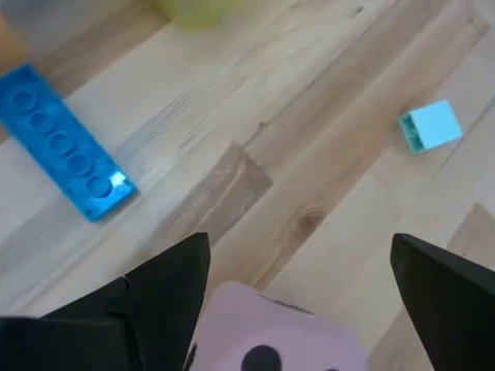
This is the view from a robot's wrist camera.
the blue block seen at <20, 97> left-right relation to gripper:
left
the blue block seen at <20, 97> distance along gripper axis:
9.8 centimetres
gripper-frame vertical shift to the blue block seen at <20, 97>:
up: 4.0 centimetres
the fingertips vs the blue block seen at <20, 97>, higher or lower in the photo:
lower
